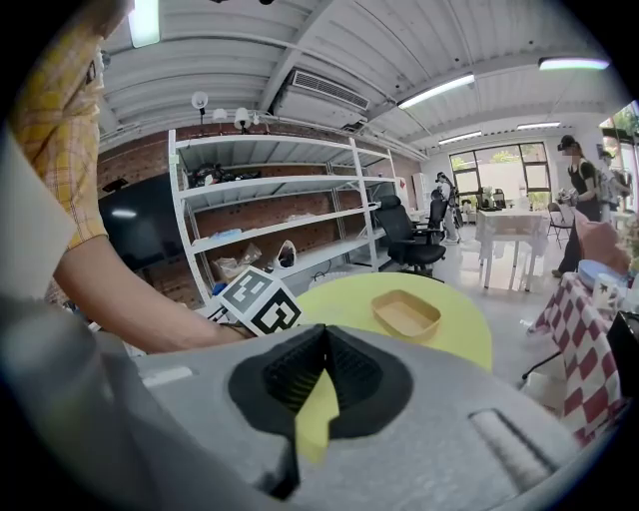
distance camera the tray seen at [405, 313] Around 0.36 m
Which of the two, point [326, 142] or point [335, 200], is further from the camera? Point [335, 200]
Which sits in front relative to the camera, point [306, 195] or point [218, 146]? Point [218, 146]
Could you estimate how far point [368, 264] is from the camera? Around 2.35 m
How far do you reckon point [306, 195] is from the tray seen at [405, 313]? Around 2.12 m
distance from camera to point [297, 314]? Around 0.19 m
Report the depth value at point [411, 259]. Around 1.50 m
